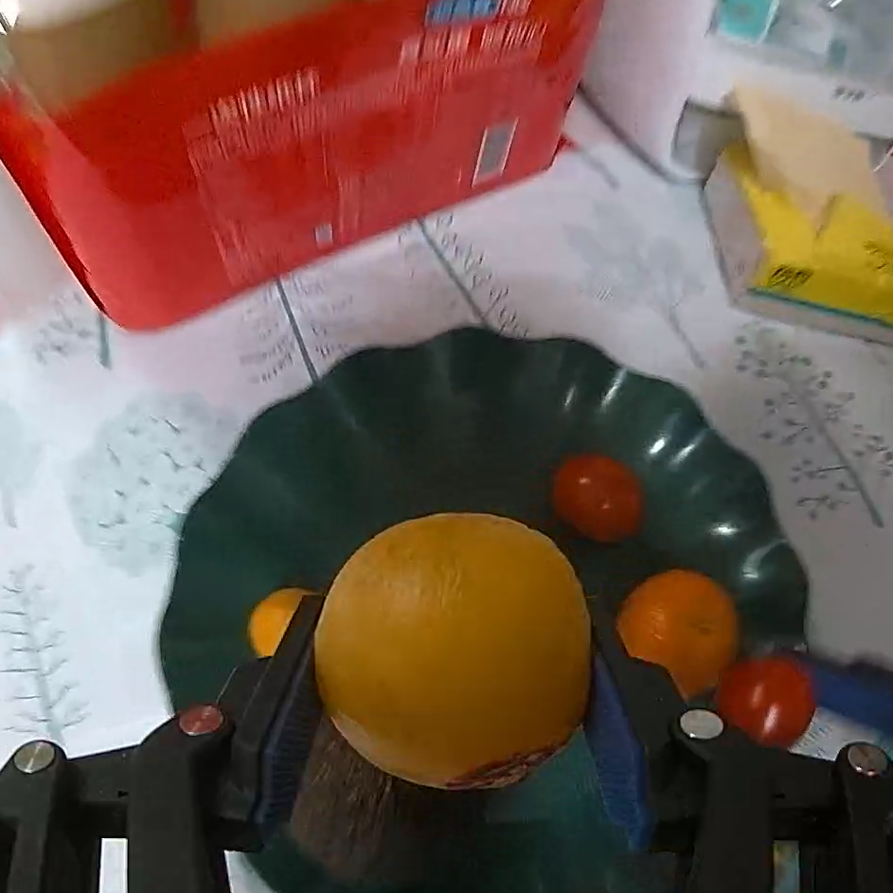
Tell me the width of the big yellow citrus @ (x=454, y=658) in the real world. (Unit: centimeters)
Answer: 4.8 cm
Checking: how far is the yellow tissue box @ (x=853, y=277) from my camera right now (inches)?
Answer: 9.6 in
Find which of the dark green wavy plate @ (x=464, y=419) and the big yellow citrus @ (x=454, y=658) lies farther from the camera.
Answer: The dark green wavy plate
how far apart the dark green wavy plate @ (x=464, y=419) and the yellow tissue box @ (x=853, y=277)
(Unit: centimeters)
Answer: 22.6 cm
